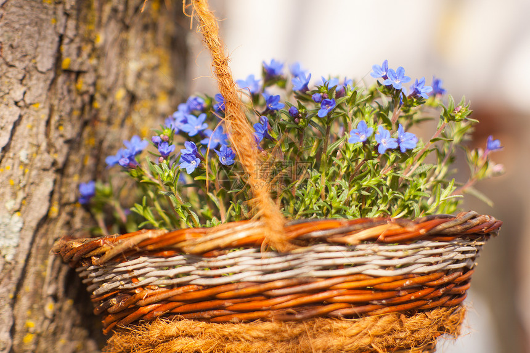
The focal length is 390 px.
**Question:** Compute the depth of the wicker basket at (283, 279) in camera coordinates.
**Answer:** 21.6cm

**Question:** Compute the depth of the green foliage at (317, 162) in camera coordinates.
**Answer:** 28.4cm

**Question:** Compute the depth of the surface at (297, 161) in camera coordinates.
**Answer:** 26.2cm

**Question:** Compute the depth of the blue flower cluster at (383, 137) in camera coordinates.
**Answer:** 23.6cm

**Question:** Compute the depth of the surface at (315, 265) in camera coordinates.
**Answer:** 21.4cm

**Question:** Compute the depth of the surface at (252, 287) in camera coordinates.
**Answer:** 21.5cm

